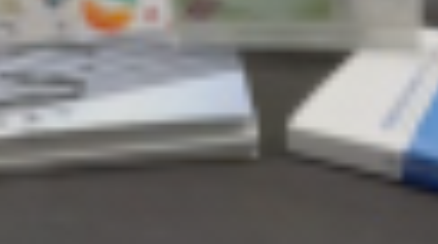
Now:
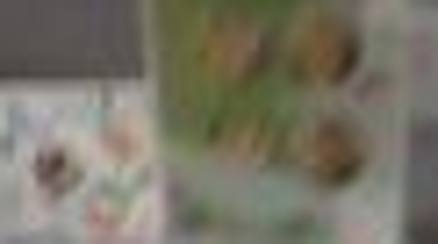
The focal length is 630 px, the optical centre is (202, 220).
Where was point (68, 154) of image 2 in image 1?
out of view
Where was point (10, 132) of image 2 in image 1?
out of view
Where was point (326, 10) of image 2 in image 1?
out of view
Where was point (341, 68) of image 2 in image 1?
out of view
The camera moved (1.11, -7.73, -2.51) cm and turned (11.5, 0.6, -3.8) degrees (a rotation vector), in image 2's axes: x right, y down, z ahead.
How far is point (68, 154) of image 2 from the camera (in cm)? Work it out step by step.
Same point in image 1: out of view, so can't triangulate
Depth ≈ 61.1 cm
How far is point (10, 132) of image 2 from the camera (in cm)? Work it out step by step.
Same point in image 1: out of view, so can't triangulate
Depth ≈ 61.3 cm
